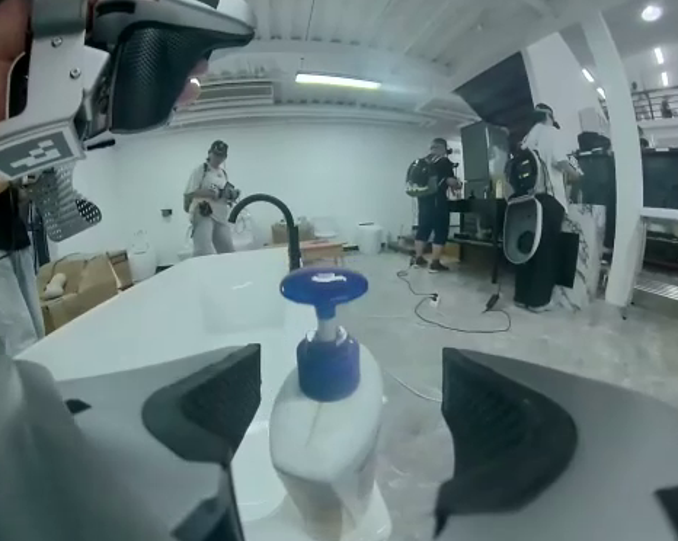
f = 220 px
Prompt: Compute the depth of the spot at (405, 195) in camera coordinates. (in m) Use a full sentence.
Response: Measured from the camera, the spot at (405, 195) is 4.17m away.

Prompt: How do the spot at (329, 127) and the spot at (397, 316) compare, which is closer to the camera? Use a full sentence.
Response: Comparing the spot at (329, 127) with the spot at (397, 316), the nearer to the camera is the spot at (397, 316).

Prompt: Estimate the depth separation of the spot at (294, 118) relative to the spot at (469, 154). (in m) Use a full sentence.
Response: How much farther the spot at (294, 118) is than the spot at (469, 154) from the camera: 0.68m.

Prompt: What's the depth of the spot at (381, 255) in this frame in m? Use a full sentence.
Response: The distance between the lens and the spot at (381, 255) is 3.73m.

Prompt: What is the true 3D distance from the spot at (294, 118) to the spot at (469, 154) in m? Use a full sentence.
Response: Going straight from the spot at (294, 118) to the spot at (469, 154) covers 2.97m.

